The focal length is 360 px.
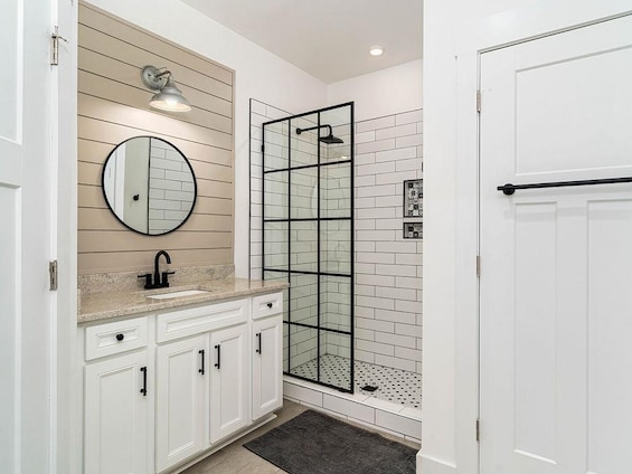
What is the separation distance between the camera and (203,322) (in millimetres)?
2088

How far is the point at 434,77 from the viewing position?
1.88 meters

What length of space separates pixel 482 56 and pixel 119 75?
214 centimetres

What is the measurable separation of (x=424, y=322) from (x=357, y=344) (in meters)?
1.94

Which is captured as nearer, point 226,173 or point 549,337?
point 549,337

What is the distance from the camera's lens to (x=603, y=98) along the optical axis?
1.45m

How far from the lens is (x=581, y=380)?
1489 mm

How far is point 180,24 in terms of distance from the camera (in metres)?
2.60

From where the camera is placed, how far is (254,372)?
240cm

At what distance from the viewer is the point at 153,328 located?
1.86 m

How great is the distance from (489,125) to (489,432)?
1.48m

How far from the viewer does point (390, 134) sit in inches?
138

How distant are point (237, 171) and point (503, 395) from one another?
2.43 m

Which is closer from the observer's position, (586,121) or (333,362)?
(586,121)

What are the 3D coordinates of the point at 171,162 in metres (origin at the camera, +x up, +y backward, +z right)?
(0.53, -2.56, -1.03)

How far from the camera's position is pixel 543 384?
1569mm

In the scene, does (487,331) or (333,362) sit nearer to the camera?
(487,331)

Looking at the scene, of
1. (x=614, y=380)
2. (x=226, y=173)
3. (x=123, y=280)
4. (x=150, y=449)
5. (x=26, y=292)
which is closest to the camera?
(x=26, y=292)

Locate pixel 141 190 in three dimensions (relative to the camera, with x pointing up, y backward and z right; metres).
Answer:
(0.31, -2.41, -1.17)

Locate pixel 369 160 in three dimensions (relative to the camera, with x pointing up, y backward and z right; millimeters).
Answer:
(789, -3641, 554)

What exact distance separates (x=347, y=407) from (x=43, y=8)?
2696 millimetres

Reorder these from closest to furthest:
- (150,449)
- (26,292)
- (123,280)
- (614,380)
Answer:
(26,292) → (614,380) → (150,449) → (123,280)

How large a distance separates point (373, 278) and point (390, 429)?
58.9 inches
